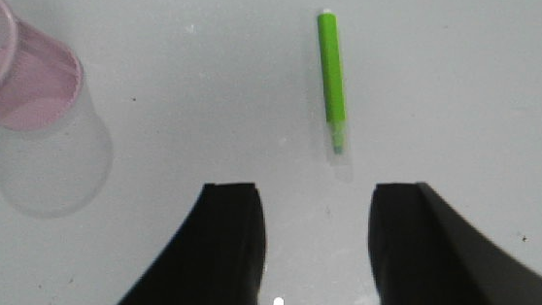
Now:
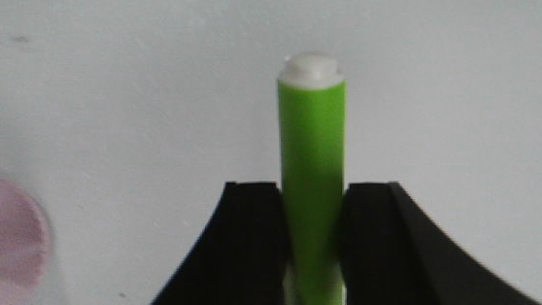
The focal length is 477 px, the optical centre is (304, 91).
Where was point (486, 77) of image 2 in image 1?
out of view
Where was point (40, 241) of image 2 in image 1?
[76, 67]
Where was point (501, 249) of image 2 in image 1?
[395, 44]
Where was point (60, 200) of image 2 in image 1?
[88, 46]
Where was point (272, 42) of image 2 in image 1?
out of view
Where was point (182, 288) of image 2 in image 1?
on the gripper
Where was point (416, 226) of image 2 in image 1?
on the gripper
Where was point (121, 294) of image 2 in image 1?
[136, 101]
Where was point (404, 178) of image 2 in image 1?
[323, 7]
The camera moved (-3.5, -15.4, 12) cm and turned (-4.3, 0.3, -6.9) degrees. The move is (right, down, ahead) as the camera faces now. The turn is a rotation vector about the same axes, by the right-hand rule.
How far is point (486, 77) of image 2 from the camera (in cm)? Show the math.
Same point in image 1: out of view, so can't triangulate
Depth: about 29.9 cm
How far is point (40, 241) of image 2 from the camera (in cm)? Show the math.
Same point in image 1: (76, 67)
Lens distortion: small
With the camera's turn undone = (76, 67) rotated by (4.3, -0.3, 6.9) degrees = (78, 3)
Parallax in y = 3 - 241 = -238 px
Pixels from centre = 3 - 91 = -88 px
Depth = (focal length * move down - pixels from centre * move ahead) / parallax = (477 * (-15.4) - (-88) * 12) / (-238) = (-7345.8 - (-1056)) / (-238) = -6289.8 / (-238) = 26.4 cm
